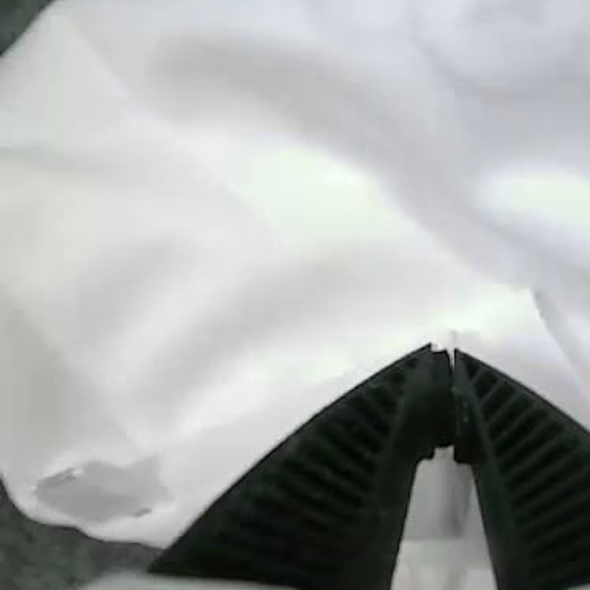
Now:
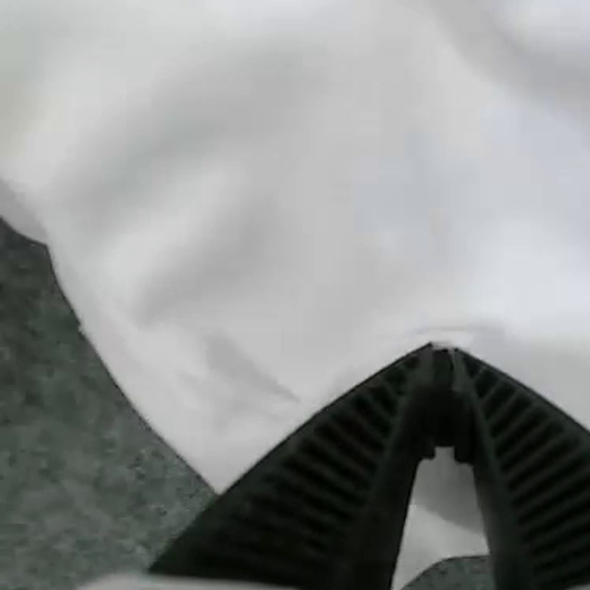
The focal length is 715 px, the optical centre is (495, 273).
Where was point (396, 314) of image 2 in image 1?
hidden
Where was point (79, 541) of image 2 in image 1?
out of view
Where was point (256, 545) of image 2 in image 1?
on the gripper
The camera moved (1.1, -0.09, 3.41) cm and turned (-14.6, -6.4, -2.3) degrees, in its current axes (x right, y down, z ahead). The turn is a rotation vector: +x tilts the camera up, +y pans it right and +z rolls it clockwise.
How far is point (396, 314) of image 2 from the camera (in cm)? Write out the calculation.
Same point in image 1: hidden, so can't triangulate
Depth ≈ 14.9 cm
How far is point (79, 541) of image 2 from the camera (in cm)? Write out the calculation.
Same point in image 1: out of view, so can't triangulate
Depth ≈ 18.4 cm
